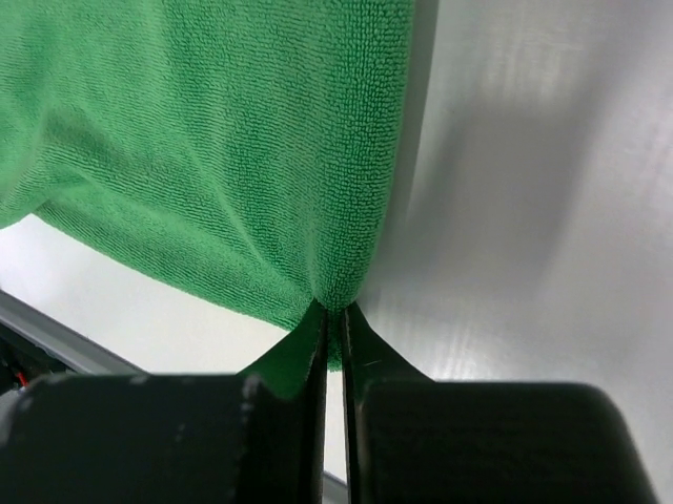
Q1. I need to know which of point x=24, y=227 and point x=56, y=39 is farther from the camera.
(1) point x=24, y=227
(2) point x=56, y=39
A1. (1)

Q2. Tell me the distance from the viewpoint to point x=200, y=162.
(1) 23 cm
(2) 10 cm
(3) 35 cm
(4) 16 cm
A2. (4)

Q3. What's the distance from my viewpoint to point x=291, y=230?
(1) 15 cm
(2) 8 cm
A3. (1)

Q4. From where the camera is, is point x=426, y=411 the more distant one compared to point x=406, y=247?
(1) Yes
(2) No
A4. (2)

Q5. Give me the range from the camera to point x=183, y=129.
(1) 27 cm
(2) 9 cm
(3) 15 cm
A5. (3)

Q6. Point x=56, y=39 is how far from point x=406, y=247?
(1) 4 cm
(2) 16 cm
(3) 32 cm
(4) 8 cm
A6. (2)

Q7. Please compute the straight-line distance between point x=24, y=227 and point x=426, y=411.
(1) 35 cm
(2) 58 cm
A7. (1)

